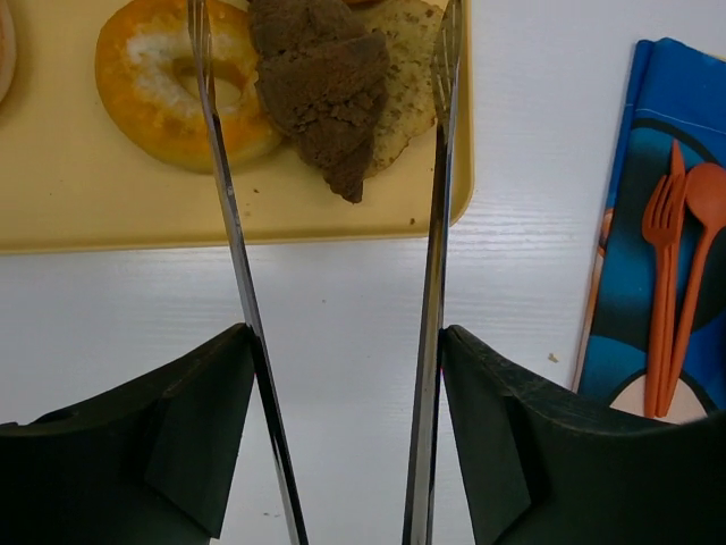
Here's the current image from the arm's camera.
range to the surface at column 557, row 194: 11 inches
the yellow tray at column 115, row 193 depth estimate: 10 inches
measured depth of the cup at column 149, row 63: no cup visible
worktop pixel: column 340, row 318
dark brown bread pixel: column 324, row 97
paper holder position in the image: not found
